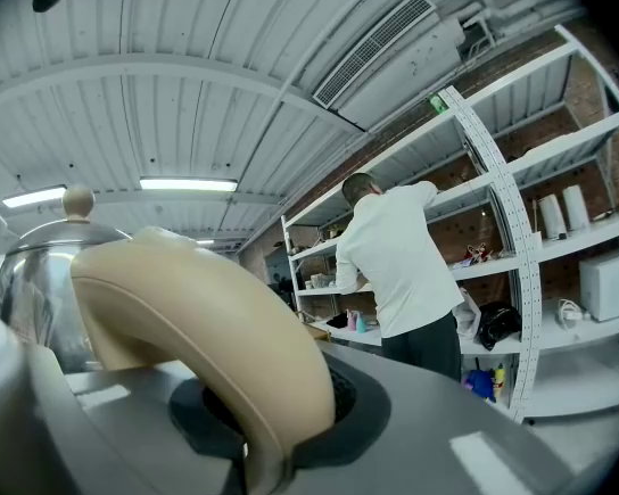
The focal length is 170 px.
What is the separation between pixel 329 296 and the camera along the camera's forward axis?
7.868 ft

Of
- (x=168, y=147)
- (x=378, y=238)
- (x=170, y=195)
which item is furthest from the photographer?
(x=170, y=195)

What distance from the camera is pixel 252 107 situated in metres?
1.384

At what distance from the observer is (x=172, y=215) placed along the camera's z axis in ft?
9.363

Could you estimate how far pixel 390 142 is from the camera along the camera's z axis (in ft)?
5.220

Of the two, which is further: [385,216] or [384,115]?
[384,115]

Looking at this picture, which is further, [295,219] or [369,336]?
[295,219]

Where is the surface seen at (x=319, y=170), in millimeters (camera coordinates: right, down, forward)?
(145, -1048, 2242)

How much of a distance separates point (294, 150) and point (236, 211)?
6.501 feet

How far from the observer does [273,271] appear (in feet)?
9.351

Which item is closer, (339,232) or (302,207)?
(339,232)

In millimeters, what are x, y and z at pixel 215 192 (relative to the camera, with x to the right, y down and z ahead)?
(-1554, -940, 2565)

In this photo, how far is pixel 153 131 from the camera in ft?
3.763

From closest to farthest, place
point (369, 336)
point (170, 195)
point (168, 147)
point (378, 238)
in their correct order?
point (378, 238)
point (369, 336)
point (168, 147)
point (170, 195)

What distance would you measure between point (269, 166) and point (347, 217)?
1387 millimetres

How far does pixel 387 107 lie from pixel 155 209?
3825 mm

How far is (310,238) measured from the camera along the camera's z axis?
270.7 centimetres

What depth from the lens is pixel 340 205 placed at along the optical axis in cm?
181.8

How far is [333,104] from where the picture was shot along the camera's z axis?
133.6 cm

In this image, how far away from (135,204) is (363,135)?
11.744 ft

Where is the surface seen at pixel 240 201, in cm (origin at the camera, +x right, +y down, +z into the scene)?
(-118.2, -80.6, 279.0)

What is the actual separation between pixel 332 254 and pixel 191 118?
2244 mm

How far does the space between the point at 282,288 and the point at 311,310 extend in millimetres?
626
